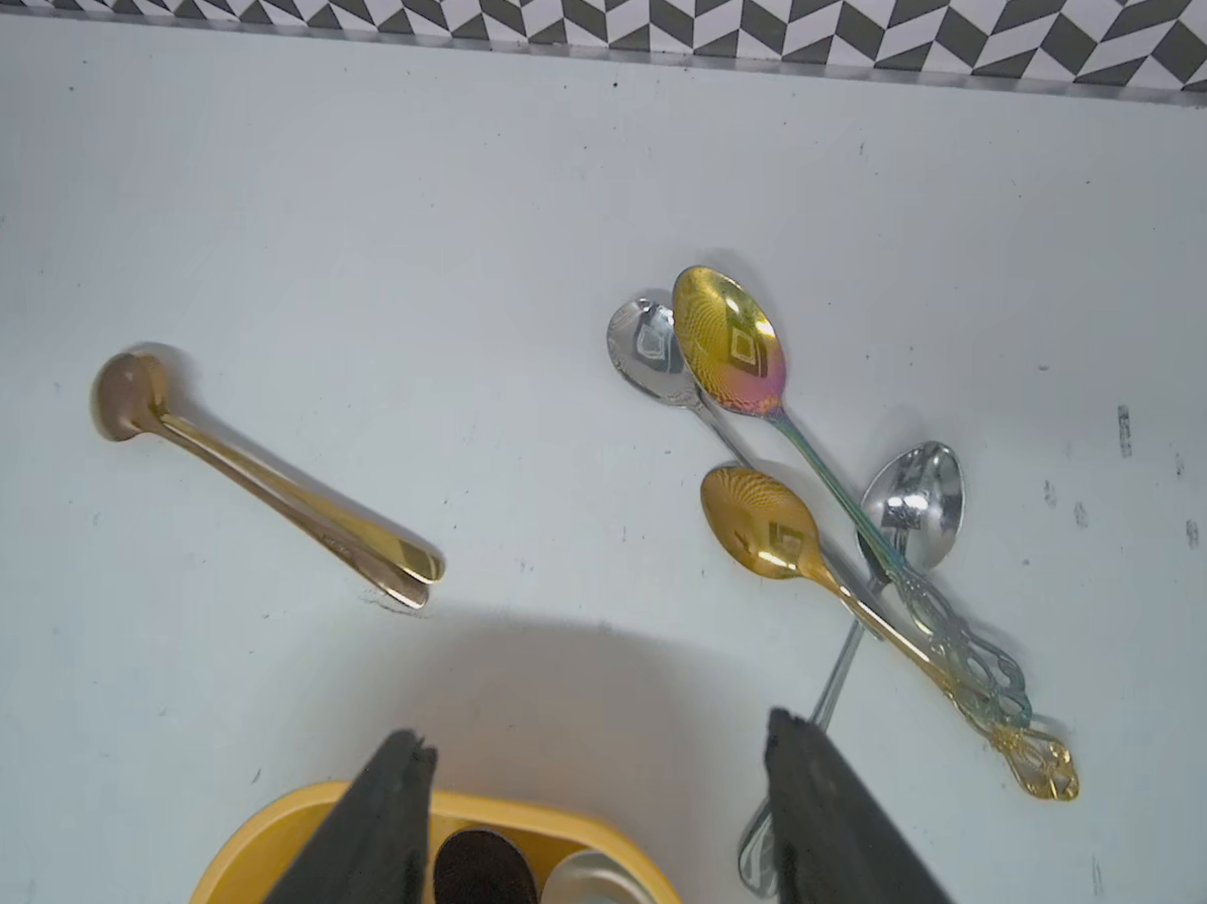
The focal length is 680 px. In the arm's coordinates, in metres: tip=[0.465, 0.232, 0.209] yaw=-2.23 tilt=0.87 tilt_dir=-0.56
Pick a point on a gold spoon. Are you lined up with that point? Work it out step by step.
Gold spoon: pixel (759, 519)
Spot straight below the gripper: (611, 694)
Gap right in the image ≈ 0.063 m
Gap up in the image ≈ 0.062 m
Image right, in the arm's axes = (cos(yaw), sin(yaw)) = (cos(-2.23), sin(-2.23)) = (-0.612, -0.790)
Image up, in the arm's axes = (-sin(yaw), cos(yaw)) = (0.790, -0.612)
Move = gap right * image right + gap up * image up = 0.063 * (-0.612, -0.790) + 0.062 * (0.790, -0.612) = (0.010, -0.088) m
New position = tip + move = (0.465, 0.232) + (0.010, -0.088) = (0.475, 0.144) m
Distance to move = sqrt(0.010^2 + (-0.088)^2) = 0.089 m
Lined up (within 0.02 m)? 0.089 >= 0.02, so no
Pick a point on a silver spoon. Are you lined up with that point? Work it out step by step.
Silver spoon: pixel (914, 498)
Spot straight below the gripper: (611, 694)
Gap right in the image ≈ 0.128 m
Gap up in the image ≈ 0.071 m
Image right, in the arm's axes = (cos(yaw), sin(yaw)) = (cos(-2.23), sin(-2.23)) = (-0.612, -0.790)
Image up, in the arm's axes = (-sin(yaw), cos(yaw)) = (0.790, -0.612)
Move = gap right * image right + gap up * image up = 0.128 * (-0.612, -0.790) + 0.071 * (0.790, -0.612) = (-0.022, -0.145) m
New position = tip + move = (0.465, 0.232) + (-0.022, -0.145) = (0.443, 0.087) m
Distance to move = sqrt((-0.022)^2 + (-0.145)^2) = 0.147 m
Lined up (within 0.02 m)? 0.147 >= 0.02, so no
